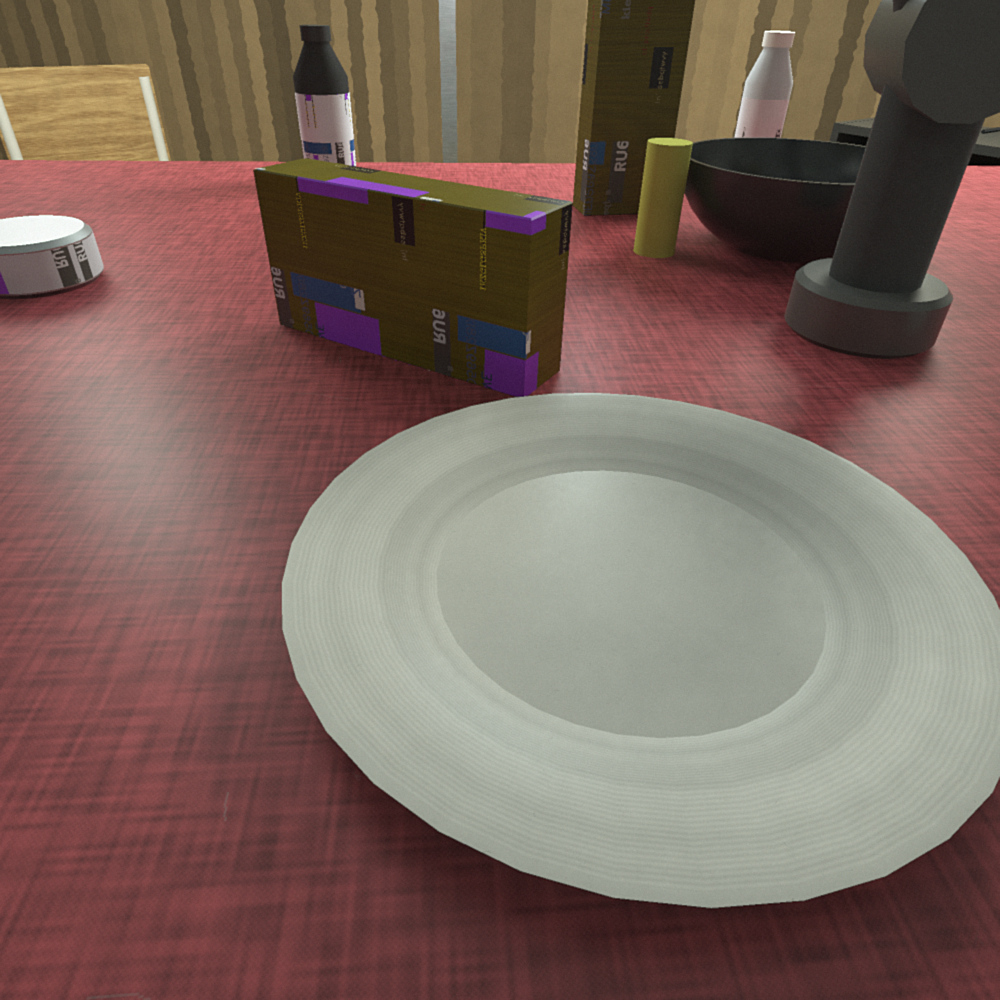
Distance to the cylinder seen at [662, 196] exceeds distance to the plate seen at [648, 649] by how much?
My estimate is 32.2 cm.
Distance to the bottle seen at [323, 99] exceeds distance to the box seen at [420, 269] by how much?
My estimate is 35.2 cm.
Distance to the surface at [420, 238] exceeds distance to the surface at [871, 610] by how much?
My estimate is 11.8 cm.
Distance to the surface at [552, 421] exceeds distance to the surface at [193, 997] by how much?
My estimate is 17.7 cm.
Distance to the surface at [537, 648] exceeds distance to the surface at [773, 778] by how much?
My estimate is 4.3 cm.
